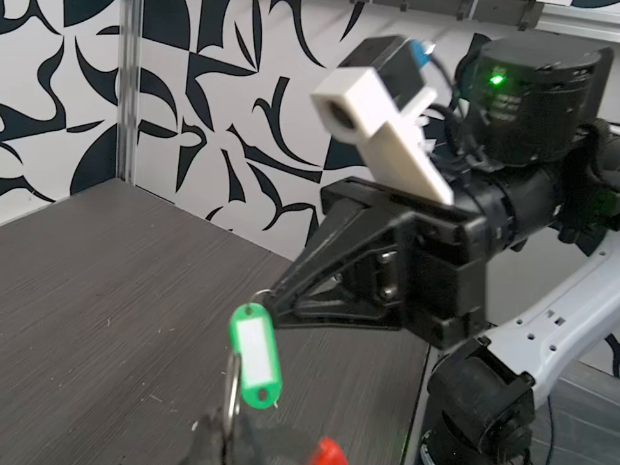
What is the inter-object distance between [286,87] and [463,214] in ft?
1.965

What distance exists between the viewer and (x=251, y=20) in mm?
759

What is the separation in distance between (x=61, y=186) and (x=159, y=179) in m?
0.224

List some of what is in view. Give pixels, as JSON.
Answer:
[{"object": "green tag", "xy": [255, 356]}]

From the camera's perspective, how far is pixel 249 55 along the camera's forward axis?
0.782 meters

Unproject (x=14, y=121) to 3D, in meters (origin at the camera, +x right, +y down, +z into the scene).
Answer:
(-0.531, -0.186, 0.670)

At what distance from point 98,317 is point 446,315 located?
0.496 meters

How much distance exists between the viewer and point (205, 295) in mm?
677

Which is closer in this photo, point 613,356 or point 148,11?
point 613,356

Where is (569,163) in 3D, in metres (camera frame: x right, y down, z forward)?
(0.159, -0.042, 0.309)

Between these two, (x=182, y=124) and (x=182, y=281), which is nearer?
(x=182, y=281)

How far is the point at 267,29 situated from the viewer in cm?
75.2

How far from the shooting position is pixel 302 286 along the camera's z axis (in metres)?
0.231

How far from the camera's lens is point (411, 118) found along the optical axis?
22.8cm

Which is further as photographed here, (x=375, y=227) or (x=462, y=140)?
(x=462, y=140)

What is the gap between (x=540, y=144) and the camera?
0.881ft

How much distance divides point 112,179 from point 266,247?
395 millimetres

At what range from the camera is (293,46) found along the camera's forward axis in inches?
29.49
